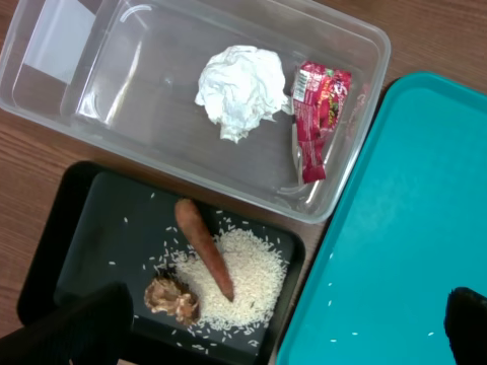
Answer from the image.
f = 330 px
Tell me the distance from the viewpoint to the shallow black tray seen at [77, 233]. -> about 381 mm
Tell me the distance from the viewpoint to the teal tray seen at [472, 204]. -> about 397 mm
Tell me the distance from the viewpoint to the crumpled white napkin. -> about 333 mm
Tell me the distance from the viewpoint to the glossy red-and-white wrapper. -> about 372 mm
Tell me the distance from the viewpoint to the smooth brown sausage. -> about 363 mm
